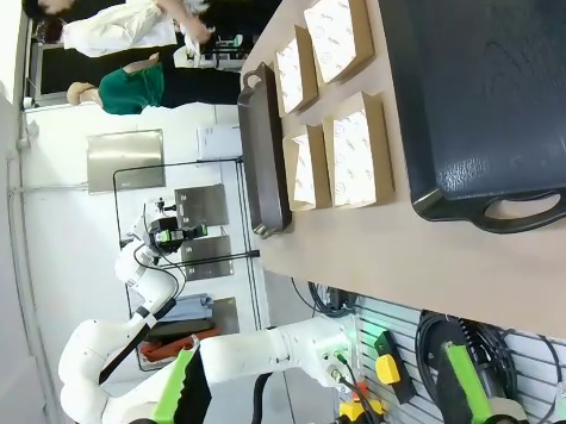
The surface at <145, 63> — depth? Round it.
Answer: Around 2.6 meters
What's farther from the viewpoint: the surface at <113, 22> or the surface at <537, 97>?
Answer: The surface at <113, 22>
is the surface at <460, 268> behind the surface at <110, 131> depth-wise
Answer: No
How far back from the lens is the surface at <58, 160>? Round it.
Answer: Around 3.7 meters
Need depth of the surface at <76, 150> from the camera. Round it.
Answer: Around 3.8 meters
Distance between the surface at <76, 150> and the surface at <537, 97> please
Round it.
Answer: Around 4.1 meters
